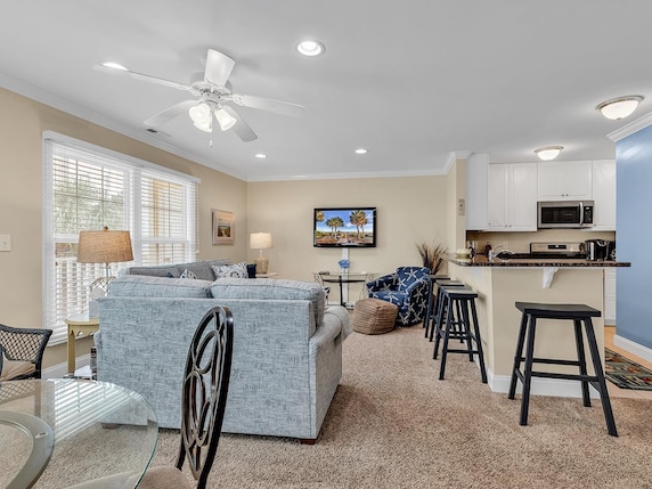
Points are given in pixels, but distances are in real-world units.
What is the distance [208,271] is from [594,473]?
12.7ft

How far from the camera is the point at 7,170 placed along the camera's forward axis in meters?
2.69

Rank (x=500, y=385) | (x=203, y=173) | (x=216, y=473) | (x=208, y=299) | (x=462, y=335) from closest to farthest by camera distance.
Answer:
(x=216, y=473) → (x=208, y=299) → (x=500, y=385) → (x=462, y=335) → (x=203, y=173)

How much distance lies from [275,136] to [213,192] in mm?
1871

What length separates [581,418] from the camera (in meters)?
2.18

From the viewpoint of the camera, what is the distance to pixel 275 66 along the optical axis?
238 centimetres

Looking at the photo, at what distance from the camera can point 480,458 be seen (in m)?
1.81

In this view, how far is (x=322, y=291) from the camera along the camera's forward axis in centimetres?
216

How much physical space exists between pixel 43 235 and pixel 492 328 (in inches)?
146

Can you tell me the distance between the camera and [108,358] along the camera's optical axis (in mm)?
2169

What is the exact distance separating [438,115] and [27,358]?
364cm

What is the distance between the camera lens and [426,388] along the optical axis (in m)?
2.71

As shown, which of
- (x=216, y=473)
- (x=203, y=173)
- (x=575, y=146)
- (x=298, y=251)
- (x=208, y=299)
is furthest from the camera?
(x=298, y=251)

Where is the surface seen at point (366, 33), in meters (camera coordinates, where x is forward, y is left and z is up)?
(1.99, -0.24, 1.22)

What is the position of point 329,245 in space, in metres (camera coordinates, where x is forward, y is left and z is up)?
(5.99, -0.08, -0.02)

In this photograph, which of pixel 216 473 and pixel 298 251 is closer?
pixel 216 473

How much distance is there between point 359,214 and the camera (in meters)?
5.85

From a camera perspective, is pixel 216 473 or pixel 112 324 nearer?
pixel 216 473

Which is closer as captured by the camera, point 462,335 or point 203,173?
point 462,335

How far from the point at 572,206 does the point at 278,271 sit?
4.75 metres

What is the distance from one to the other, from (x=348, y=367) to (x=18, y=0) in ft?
10.7

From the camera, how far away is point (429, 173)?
5.62 metres

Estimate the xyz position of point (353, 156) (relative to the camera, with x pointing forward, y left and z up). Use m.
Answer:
(4.84, -0.40, 1.23)
